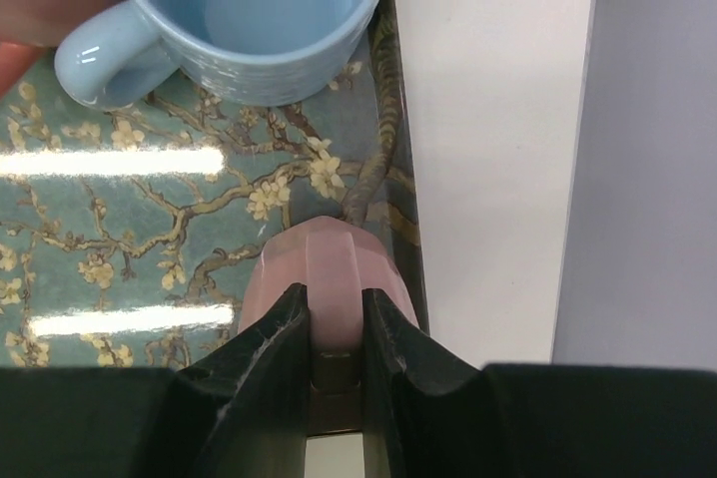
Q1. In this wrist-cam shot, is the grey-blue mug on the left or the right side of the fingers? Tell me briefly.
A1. Relative to the gripper, the grey-blue mug is on the left.

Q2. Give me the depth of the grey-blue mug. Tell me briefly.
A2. The estimated depth of the grey-blue mug from the camera is 14.6 cm.

